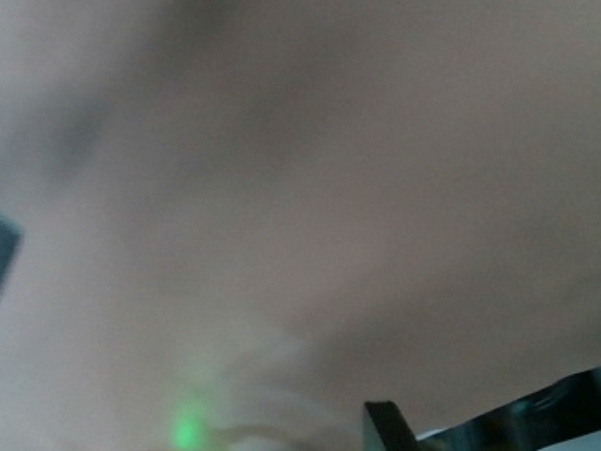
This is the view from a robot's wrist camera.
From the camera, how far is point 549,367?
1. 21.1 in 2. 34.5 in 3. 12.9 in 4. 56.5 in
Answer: 2.
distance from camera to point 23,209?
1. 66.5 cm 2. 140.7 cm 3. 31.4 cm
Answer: 1.
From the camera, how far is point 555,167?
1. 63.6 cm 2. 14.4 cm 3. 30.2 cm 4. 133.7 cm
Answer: 1.
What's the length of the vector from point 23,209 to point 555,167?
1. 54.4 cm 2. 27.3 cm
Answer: 1.
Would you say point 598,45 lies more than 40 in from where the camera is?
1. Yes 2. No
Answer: 2.
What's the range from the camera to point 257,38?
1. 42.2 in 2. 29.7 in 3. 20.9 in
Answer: 3.
